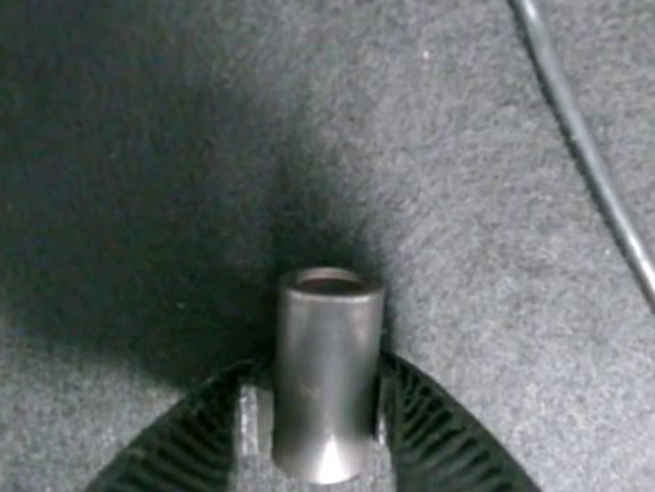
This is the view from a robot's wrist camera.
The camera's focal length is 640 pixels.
Checking: how far is point (392, 251) from my camera right now? Tell me briefly.

That's 11.8 cm.

From where this photo was taken, how far away is point (358, 103)? Tell me briefly.

Estimated at 11.0 cm.

Checking: how far is point (48, 24) from my camera right now? Tell me briefly.

Around 10.6 cm.

From where this photo was taken, how far away is point (319, 402)? Tell me briefly.

Point (319, 402) sits about 10.9 cm away.

What's the depth of point (204, 24) in this frame? Tell me briefly.

Point (204, 24) sits about 10.7 cm away.

how about point (112, 408), is it farther than 7 cm from the camera
(Y/N)

Y.

From the camera, how far is point (253, 234)? Tell me briefly.

Approximately 11.6 cm.

